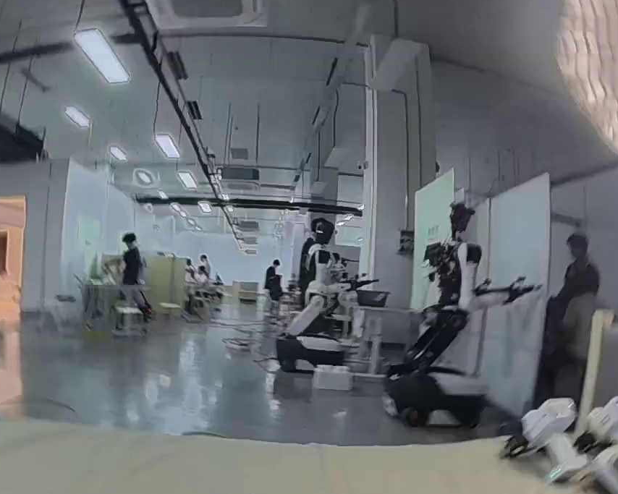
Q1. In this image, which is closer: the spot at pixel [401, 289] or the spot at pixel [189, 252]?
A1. the spot at pixel [401, 289]

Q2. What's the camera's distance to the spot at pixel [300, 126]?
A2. 7.78 metres

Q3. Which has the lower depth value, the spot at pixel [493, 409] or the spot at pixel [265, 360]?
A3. the spot at pixel [493, 409]

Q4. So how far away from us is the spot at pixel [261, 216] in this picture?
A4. 7.18 metres

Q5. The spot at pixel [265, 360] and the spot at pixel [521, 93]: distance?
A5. 6.46 metres

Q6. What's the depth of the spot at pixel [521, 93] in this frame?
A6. 6.71 metres

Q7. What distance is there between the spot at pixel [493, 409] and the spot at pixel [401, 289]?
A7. 2.95 metres

